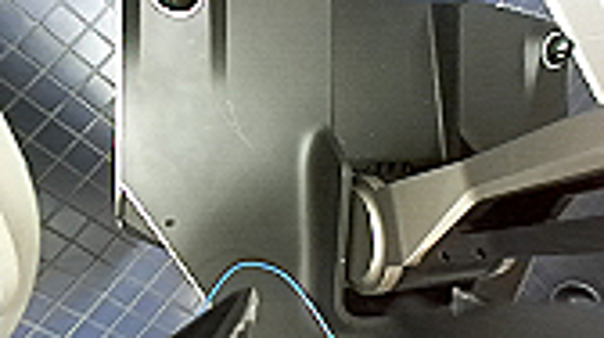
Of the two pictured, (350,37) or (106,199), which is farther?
(106,199)

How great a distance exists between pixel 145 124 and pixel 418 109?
34.8 centimetres

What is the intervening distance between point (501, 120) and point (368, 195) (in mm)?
280

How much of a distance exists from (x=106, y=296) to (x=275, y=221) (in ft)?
1.488

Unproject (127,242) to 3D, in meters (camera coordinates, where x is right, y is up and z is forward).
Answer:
(-0.320, -0.122, 0.603)

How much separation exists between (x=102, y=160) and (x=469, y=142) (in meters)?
0.597

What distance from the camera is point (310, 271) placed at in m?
0.365

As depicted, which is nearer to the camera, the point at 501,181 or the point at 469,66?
the point at 501,181

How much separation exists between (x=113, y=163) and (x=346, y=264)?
0.462m

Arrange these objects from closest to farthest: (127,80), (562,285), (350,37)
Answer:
(127,80)
(350,37)
(562,285)

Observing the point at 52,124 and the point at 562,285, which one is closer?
the point at 52,124

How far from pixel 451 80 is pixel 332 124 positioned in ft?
0.642

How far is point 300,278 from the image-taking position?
36.5 centimetres

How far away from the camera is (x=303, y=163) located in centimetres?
36.1

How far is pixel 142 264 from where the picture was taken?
617 mm

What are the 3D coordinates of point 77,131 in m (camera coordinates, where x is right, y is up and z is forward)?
(-0.381, 0.080, 0.553)

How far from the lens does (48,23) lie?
52.0 centimetres

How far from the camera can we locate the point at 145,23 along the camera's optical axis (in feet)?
1.026

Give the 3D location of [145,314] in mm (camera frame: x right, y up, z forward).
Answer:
(-300, -270, 631)

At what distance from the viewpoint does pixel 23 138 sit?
531 millimetres

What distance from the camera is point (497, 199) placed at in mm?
242

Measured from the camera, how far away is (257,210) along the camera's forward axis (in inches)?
13.79

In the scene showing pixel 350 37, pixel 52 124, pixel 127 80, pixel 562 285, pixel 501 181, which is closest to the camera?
pixel 501 181
